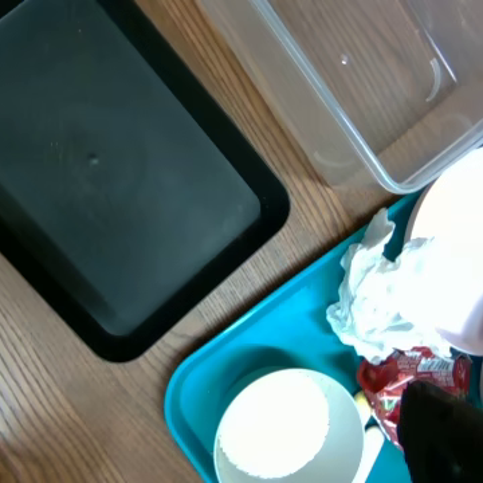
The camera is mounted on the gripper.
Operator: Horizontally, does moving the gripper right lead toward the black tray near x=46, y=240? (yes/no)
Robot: no
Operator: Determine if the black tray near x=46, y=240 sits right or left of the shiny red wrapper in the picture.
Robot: left
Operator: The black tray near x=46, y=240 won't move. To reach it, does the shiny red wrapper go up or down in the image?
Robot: up
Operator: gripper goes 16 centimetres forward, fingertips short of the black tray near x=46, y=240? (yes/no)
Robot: yes
